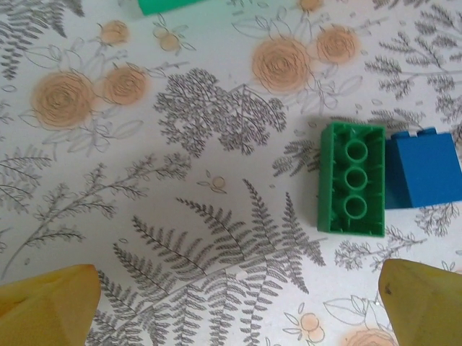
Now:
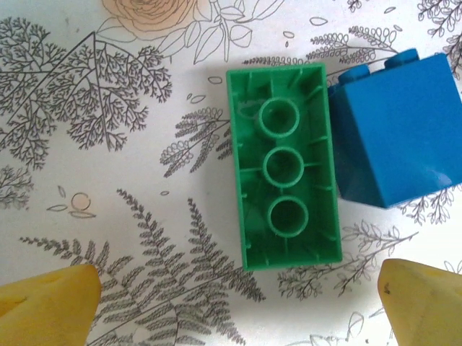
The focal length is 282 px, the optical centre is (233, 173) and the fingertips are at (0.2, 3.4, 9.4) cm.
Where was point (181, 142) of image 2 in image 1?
[287, 157]
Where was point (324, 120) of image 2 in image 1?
[381, 156]
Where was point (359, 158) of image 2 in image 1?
[399, 181]
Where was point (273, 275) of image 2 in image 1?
[332, 250]
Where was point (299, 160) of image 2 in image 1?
[365, 176]
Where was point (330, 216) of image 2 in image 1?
[379, 211]
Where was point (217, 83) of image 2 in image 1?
[313, 126]
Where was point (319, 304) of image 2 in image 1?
[359, 275]
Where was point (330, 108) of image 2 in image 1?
[385, 151]
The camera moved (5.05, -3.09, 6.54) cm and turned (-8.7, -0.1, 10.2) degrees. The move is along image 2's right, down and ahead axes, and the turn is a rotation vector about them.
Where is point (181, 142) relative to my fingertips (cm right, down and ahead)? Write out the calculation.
In image 1: (287, 157)
Lens distortion: small
Corrected for the turn = (287, 157) rotated by (8.7, 0.1, -10.2) degrees = (281, 104)
Shift in x = 281 - 181 = 100 px
Pixels from centre = 281 - 233 = 48 px
Depth = (focal length * move right - pixels from centre * move ahead) / shift = (282 * 5.05 - 48 * 6.54) / 100 = (1424.1 - 313.92) / 100 = 1110.18 / 100 = 11.1 cm
Right of the camera = (x - centre x) * depth / focal length = (181 - 233) * 11.1 / 282 = -2.0 cm
Down from the camera = (y - centre y) * depth / focal length = (142 - 173) * 11.1 / 282 = -1.2 cm
Offset = (right, down, depth) - fingertips = (-2.0, -1.2, 11.1) - (0.2, 3.4, 9.4) = (-2.2, -4.6, 1.7) cm
Between the fingers? no
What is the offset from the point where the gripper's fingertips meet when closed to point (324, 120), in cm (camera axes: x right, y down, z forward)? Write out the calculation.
In image 1: (381, 156)
Lens distortion: small
Corrected for the turn = (381, 156) rotated by (8.7, 0.1, -10.2) degrees = (376, 85)
Shift in x = 376 - 324 = 52 px
Pixels from centre = 376 - 233 = 143 px
Depth = (focal length * move right - pixels from centre * move ahead) / shift = (282 * 5.05 - 143 * 6.54) / 52 = (1424.1 - 935.22) / 52 = 488.88 / 52 = 9.4 cm
Right of the camera = (x - centre x) * depth / focal length = (324 - 233) * 9.4 / 282 = 3.0 cm
Down from the camera = (y - centre y) * depth / focal length = (120 - 173) * 9.4 / 282 = -1.8 cm
Offset = (right, down, depth) - fingertips = (3.0, -1.8, 9.4) - (0.2, 3.4, 9.4) = (2.8, -5.2, 0.0) cm
Between the fingers? no
